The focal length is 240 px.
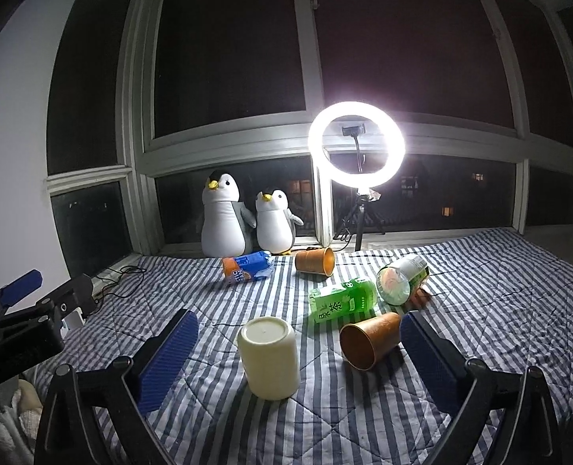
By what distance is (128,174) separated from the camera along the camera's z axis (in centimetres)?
82.2

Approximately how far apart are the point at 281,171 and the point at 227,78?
40.7 cm

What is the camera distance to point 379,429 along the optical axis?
0.658ft

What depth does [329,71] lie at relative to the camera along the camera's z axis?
2.301 feet

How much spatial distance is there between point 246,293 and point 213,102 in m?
0.670

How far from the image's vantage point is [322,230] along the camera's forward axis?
84.3 centimetres

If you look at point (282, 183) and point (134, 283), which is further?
point (282, 183)

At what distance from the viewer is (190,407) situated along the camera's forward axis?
253 mm

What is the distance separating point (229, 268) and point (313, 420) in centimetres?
41.7

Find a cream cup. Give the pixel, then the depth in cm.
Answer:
[269,358], 25.5 cm

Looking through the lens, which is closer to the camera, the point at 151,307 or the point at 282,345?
the point at 282,345

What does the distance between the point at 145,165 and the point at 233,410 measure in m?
0.914

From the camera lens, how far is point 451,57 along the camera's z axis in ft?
1.982

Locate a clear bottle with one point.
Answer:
[401, 279]

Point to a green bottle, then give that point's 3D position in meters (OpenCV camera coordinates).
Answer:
(343,299), at (0.101, 0.120, 0.419)

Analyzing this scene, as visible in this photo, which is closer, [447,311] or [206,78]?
[447,311]

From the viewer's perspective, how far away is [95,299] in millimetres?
536

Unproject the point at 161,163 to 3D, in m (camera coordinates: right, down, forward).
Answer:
(-0.482, -0.267, 0.829)

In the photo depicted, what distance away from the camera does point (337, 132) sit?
711 millimetres

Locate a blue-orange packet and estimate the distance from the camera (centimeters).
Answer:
(247, 267), 60.0 centimeters

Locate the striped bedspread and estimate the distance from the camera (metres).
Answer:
(494, 315), 0.329 metres

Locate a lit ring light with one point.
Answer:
(356, 143)

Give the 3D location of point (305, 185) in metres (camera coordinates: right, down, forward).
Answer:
(0.066, -0.165, 0.849)
